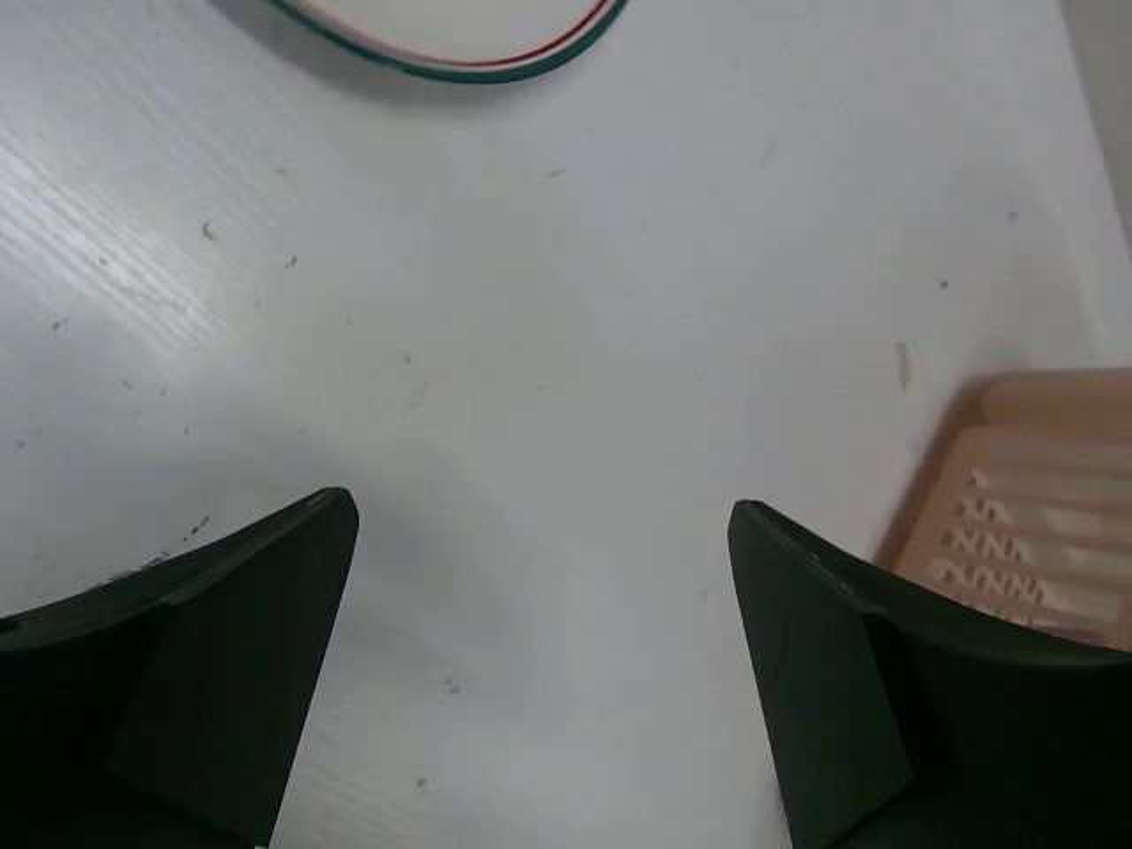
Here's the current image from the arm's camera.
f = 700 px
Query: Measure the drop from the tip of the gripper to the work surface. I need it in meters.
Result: approx. 0.121 m
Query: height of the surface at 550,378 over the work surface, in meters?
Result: approx. 0.000 m
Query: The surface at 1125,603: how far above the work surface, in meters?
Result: approx. 0.135 m
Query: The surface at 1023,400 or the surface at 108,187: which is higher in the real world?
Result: the surface at 1023,400
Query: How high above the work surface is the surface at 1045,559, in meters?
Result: approx. 0.093 m
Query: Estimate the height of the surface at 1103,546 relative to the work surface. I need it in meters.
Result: approx. 0.117 m
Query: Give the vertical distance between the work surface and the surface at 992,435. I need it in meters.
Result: approx. 0.037 m
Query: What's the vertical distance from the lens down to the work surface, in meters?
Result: approx. 0.246 m
